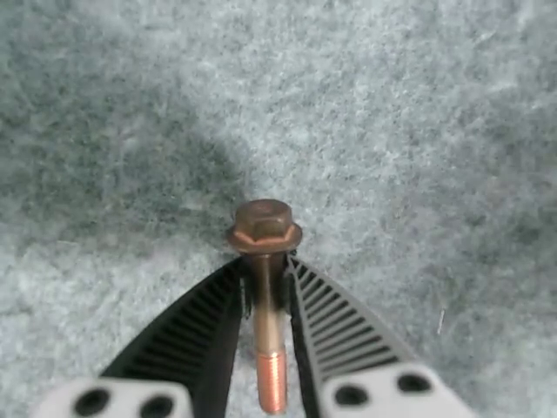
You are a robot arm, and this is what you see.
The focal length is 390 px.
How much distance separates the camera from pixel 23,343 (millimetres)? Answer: Maybe 134 mm.
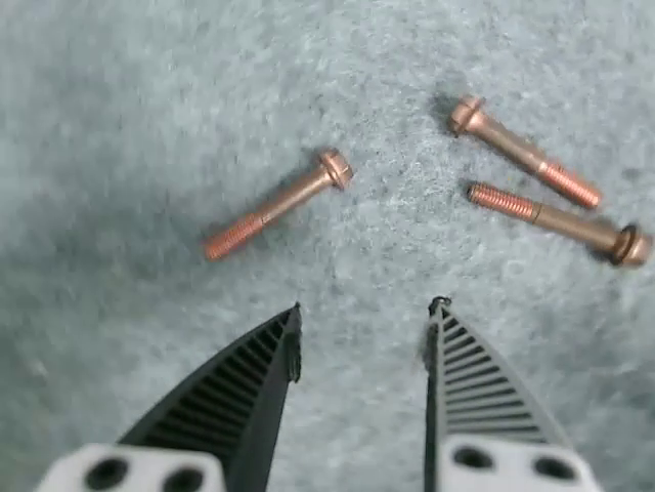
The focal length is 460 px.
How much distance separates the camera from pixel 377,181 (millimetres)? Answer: Maybe 213 mm.
